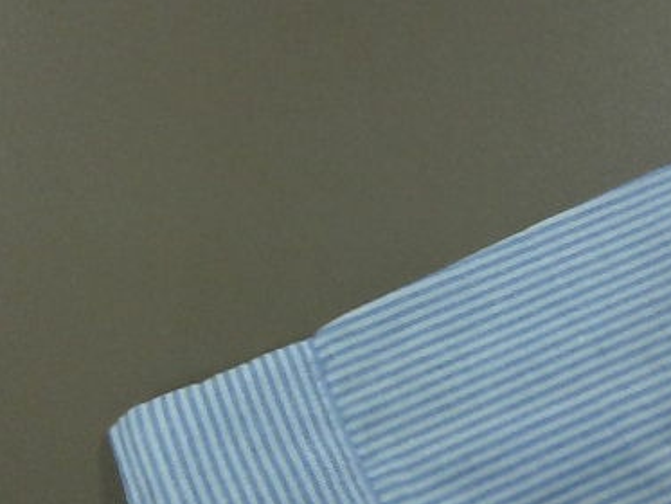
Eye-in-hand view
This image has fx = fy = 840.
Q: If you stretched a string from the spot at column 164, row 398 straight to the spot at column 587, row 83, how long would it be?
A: Approx. 0.117 m.
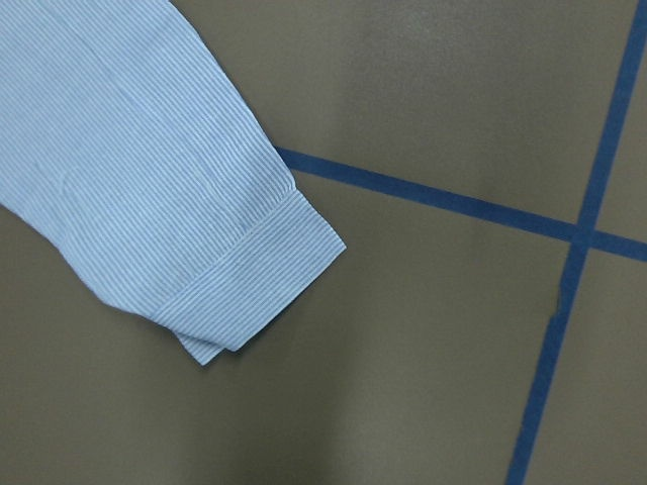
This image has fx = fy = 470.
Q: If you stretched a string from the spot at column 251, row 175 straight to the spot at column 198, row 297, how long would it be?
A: Approx. 0.073 m.
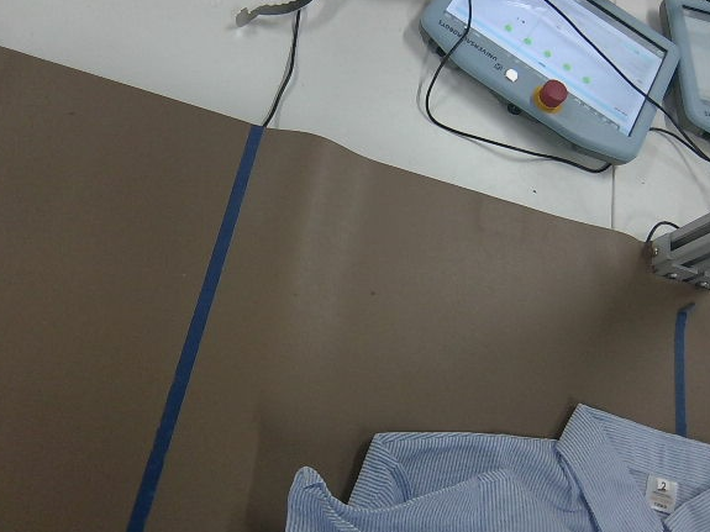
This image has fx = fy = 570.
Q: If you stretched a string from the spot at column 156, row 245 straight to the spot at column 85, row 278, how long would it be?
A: Approx. 0.051 m.
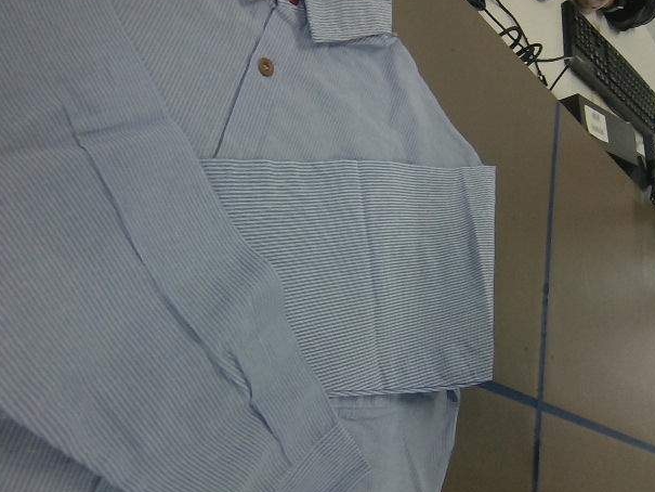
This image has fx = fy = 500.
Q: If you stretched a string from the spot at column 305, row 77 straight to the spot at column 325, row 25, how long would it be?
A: Approx. 0.047 m.
